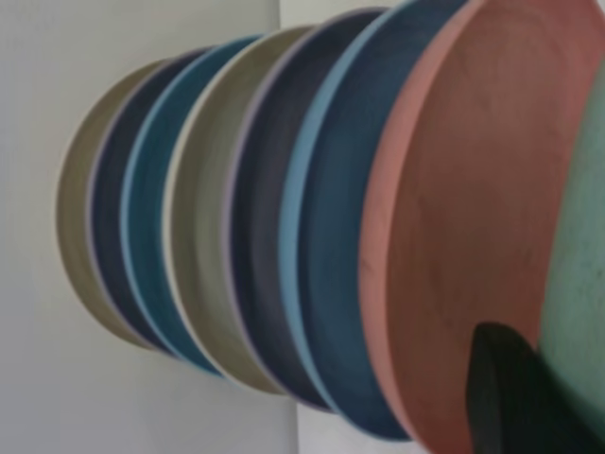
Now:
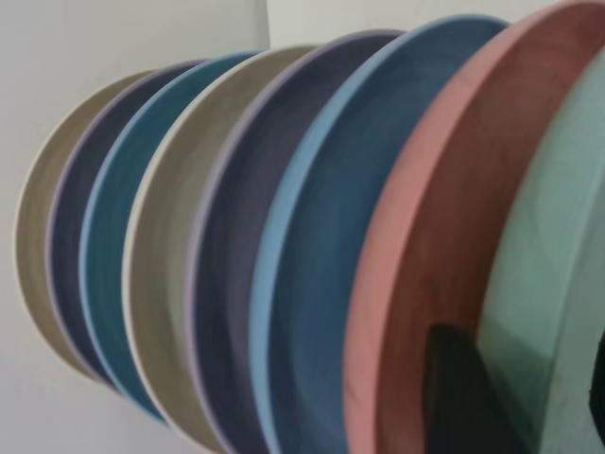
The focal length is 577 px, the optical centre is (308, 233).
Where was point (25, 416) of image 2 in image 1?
[48, 369]
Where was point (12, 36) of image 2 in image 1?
[43, 17]
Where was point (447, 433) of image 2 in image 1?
on the gripper
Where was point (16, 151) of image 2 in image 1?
[45, 123]
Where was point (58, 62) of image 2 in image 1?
[84, 43]
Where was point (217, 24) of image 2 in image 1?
[227, 14]
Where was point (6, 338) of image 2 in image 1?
[32, 295]
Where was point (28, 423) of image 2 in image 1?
[51, 375]
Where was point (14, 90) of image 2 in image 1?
[45, 66]
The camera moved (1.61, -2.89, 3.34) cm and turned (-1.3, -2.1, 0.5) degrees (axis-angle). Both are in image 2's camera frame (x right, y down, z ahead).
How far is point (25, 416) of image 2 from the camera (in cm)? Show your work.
Match in image 1: (48, 369)
Lens distortion: small
Without the rotation = (48, 369) rotated by (1.3, 2.1, -0.5) degrees = (75, 355)
Parallax in y = 355 - 416 = -61 px
Pixels from centre = 355 - 233 = 122 px
Depth = (focal length × move down - pixels from centre × move ahead) / parallax = (577 × (-2.89) - 122 × 3.34) / (-61) = (-1667.53 - 407.48) / (-61) = -2075.01 / (-61) = 34.0 cm
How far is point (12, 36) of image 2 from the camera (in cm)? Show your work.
Match in image 1: (43, 17)
Lens distortion: small
Without the rotation = (43, 17) rotated by (1.3, 2.1, -0.5) degrees = (64, 8)
Parallax in x = 64 - 12 = 52 px
Pixels from centre = 64 - 308 = -244 px
Depth = (focal length × move right - pixels from centre × move ahead) / parallax = (577 × 1.61 - (-244) × 3.34) / 52 = (928.97 - (-814.96)) / 52 = 1743.93 / 52 = 33.5 cm
